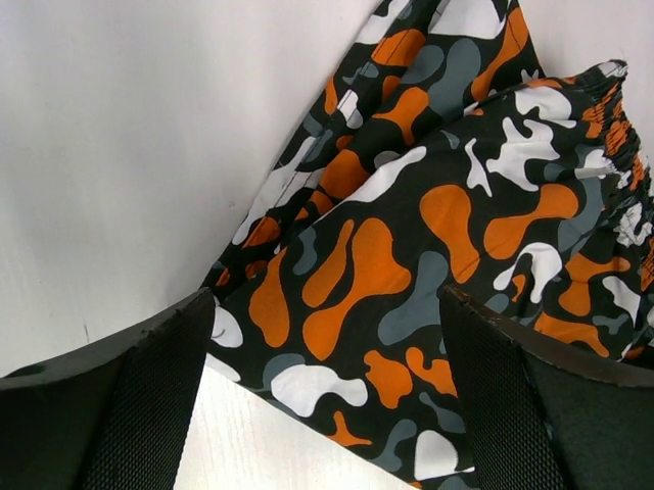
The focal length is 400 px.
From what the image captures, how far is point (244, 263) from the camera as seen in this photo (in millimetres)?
187

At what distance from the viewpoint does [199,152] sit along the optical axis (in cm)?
17.8

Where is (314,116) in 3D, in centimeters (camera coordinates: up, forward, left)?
(6.0, 18.5, 0.7)

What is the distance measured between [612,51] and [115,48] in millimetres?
288

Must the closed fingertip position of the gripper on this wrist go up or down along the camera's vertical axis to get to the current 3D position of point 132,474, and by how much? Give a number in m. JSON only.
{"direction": "down", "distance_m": 0.033}

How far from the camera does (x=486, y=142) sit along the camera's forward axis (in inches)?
7.75

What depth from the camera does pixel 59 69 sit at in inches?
5.95

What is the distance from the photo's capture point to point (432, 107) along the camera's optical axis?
197mm

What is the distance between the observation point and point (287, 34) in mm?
179

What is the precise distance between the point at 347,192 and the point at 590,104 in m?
0.147

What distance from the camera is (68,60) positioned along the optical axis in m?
0.151

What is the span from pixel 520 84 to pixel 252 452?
24.8 cm

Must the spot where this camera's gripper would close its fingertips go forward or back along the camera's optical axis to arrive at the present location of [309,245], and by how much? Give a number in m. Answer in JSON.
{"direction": "forward", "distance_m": 0.029}

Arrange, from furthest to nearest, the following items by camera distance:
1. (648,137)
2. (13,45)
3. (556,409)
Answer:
(648,137) > (13,45) > (556,409)

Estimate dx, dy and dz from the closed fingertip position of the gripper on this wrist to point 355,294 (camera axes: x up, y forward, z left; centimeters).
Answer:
(-0.6, 3.8, -1.4)

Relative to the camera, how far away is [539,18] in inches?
8.97

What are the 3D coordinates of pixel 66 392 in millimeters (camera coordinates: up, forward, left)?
(-25, 65, 43)

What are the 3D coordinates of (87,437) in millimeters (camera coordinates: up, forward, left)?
(-35, 70, 43)

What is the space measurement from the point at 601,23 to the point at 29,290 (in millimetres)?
347

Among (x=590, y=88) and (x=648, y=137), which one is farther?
(x=648, y=137)

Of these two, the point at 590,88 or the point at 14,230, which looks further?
the point at 590,88

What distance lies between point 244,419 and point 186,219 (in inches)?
4.36

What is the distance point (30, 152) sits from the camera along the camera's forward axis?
0.156m

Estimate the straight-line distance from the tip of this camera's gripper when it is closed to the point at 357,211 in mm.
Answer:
48

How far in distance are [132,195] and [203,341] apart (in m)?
0.081

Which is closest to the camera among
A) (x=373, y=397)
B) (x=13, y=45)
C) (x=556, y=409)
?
(x=556, y=409)

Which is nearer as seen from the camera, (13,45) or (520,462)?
(520,462)
